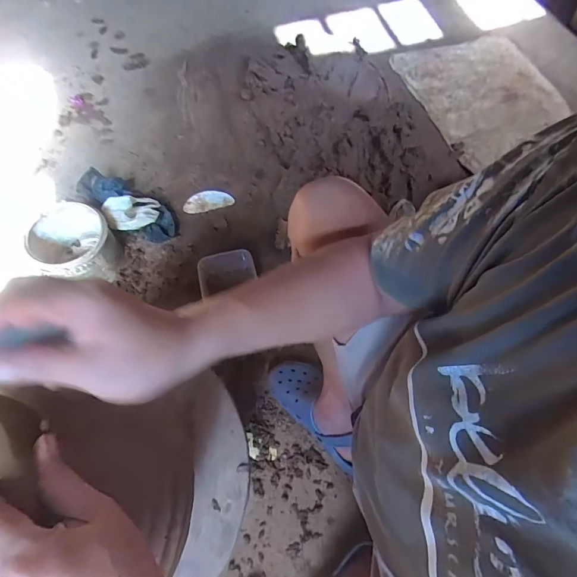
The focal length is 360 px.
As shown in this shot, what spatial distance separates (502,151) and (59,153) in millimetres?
1348

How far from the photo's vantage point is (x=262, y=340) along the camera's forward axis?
333mm

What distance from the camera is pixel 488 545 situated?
0.719 ft

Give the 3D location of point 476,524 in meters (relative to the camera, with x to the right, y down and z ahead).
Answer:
(0.122, 0.153, 0.233)

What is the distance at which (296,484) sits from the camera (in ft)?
2.390

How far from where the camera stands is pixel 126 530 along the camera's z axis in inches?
8.97

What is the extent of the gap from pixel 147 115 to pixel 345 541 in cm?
122.4

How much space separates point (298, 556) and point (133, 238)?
2.648 ft

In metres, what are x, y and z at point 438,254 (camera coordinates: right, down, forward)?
(0.118, -0.027, 0.284)

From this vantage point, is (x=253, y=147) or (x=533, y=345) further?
(x=253, y=147)

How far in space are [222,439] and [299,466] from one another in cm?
29.3

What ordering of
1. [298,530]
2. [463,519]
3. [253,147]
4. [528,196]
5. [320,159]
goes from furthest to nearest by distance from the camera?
1. [253,147]
2. [320,159]
3. [298,530]
4. [463,519]
5. [528,196]

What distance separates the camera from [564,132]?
21.6 centimetres

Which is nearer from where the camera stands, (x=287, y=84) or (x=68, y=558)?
(x=68, y=558)

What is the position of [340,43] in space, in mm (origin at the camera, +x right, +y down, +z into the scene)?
(192, -904, 1329)

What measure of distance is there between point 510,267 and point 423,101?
1.157 m

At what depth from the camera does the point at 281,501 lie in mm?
717

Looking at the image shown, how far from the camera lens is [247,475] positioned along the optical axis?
50.2cm

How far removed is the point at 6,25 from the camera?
1279mm

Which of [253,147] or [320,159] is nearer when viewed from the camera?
[320,159]

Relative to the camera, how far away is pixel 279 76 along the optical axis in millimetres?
1092

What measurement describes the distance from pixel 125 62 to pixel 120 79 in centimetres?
7.4

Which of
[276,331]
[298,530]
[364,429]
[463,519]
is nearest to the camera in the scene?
[463,519]
